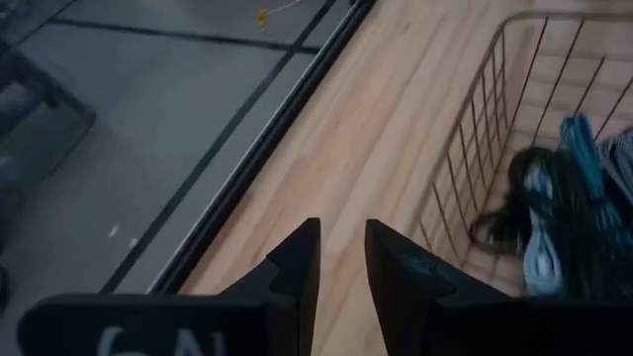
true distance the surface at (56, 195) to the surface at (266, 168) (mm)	2153
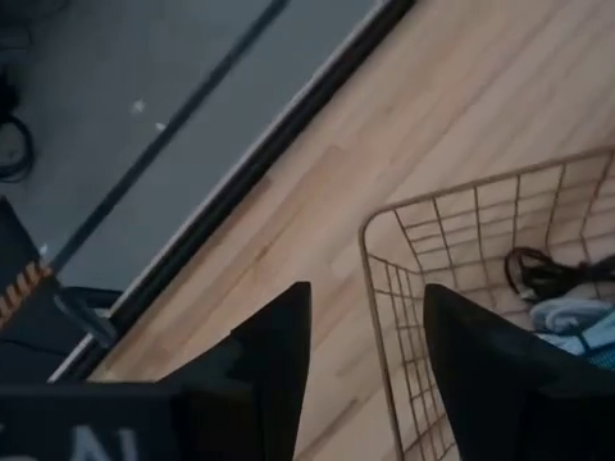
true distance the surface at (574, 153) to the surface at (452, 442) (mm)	284
